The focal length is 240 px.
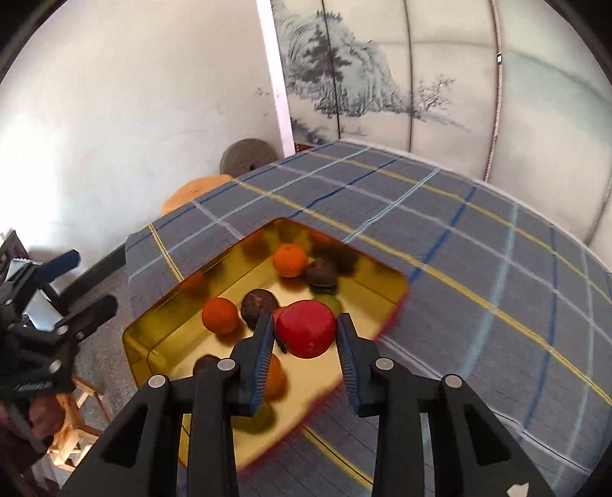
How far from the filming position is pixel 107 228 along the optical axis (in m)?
1.20

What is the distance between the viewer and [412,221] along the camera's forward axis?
1.080 ft

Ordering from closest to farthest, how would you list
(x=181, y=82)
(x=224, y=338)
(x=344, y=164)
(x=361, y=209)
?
(x=224, y=338) < (x=361, y=209) < (x=344, y=164) < (x=181, y=82)

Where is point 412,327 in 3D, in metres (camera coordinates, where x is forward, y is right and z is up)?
(0.208, 0.107, -0.067)

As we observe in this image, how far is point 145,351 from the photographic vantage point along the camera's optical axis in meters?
0.20

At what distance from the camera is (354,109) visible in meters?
1.12

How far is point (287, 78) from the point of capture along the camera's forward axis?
4.253ft

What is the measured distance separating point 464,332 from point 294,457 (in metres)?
0.20

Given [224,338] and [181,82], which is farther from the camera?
[181,82]

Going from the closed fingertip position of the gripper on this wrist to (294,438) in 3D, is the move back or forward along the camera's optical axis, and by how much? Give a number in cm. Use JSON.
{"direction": "forward", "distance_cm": 2.0}

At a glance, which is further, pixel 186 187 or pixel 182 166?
pixel 182 166

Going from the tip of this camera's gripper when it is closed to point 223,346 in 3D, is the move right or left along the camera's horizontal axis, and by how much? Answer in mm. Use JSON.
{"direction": "left", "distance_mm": 84}

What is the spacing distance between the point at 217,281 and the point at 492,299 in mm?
326

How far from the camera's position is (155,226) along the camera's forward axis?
0.42 meters

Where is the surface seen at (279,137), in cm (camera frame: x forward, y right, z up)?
(171.7, -19.7, 99.7)

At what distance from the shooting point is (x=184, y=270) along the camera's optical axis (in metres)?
0.31

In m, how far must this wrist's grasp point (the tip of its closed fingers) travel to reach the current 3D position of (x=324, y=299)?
0.12

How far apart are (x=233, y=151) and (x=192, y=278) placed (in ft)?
5.01

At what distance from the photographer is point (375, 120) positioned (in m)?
1.07

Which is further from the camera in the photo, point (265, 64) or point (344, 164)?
point (265, 64)

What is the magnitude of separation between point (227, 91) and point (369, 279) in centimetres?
167.1

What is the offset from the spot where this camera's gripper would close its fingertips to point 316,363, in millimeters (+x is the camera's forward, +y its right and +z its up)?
(70, 10, -57)

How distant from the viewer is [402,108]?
2.975ft

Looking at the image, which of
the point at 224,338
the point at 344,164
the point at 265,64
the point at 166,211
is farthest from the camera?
the point at 265,64

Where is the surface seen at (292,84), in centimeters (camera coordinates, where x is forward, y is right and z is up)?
(131.5, -8.2, 123.1)

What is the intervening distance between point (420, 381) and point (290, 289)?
0.672 ft

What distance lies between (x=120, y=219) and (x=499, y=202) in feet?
6.25
